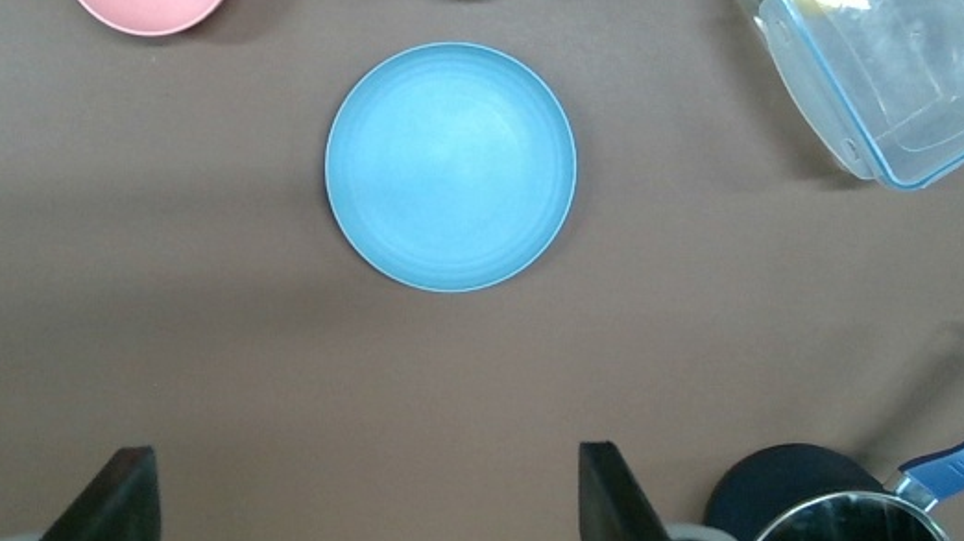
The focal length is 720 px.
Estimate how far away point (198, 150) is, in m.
0.591
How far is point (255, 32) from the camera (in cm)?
57.9
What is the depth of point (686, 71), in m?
0.580
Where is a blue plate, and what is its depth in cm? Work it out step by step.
Location: (453, 157)
Opposite edges: (325, 167), (575, 167)
Span in pixels = 575 − 325 = 250 px
Physical span ≈ 20.2 cm
Distance from the camera = focal length × physical span / span in pixels = 720 × 20.2 / 250 = 58.2 cm
